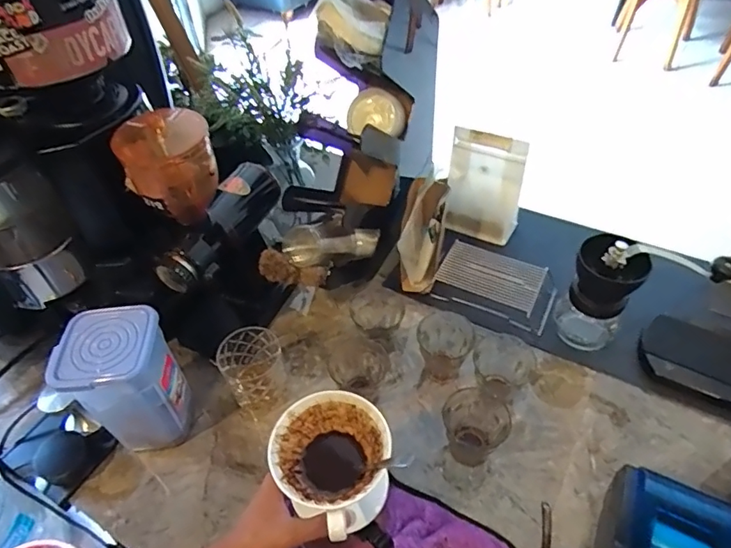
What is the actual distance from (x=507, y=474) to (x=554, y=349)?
0.209 m

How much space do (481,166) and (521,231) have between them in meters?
0.148

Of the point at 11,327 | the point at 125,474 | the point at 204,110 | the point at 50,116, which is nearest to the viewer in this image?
the point at 50,116

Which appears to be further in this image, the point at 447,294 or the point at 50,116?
the point at 447,294

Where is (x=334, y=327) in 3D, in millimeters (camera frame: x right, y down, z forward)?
(-50, 85, 795)

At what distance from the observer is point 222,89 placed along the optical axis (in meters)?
0.893

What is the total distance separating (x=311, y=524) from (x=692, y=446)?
479mm

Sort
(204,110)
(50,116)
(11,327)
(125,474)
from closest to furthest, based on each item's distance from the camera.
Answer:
(50,116), (125,474), (11,327), (204,110)

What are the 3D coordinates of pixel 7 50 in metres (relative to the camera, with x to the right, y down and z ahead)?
(-0.342, -0.213, 0.470)

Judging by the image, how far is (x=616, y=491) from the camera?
0.551m

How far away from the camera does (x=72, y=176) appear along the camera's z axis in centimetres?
58.2

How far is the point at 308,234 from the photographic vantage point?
0.704 metres

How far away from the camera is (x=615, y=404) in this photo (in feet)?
2.249

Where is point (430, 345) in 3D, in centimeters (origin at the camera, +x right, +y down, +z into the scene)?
(9.9, 11.0, 76.8)

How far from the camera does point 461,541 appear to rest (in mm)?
567

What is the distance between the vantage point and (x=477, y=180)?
0.860m

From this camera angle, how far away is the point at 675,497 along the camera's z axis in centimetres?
50.2

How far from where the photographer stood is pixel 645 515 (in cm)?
49.7

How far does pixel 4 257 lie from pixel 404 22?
1.857 feet

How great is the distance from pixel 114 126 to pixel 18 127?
110 millimetres

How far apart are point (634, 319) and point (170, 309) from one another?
2.293 feet

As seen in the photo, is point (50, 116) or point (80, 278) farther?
point (80, 278)

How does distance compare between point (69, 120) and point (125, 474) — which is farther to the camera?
point (125, 474)
